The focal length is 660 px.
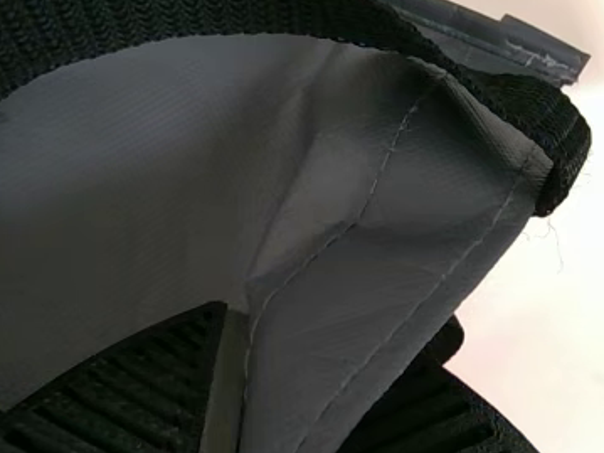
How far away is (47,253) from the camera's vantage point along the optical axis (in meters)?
0.241

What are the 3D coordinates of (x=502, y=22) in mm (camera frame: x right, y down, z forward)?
(122, -124, 405)

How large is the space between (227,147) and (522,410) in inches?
8.47

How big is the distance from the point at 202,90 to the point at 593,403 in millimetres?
275

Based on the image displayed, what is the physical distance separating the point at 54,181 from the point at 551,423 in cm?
28.5

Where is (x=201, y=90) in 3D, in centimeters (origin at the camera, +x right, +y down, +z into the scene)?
(-4.4, -5.9, 28.8)

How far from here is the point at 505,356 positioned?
1.192 ft

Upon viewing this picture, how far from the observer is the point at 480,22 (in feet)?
1.304

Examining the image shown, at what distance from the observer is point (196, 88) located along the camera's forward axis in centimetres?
28.7

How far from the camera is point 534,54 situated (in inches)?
16.13

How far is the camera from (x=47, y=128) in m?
0.252

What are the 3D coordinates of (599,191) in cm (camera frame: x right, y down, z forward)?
(18.9, -2.2, 41.4)

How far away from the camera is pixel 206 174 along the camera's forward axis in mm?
282

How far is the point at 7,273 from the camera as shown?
0.242 metres

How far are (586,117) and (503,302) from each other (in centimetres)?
14.6

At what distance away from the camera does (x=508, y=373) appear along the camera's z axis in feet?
1.183
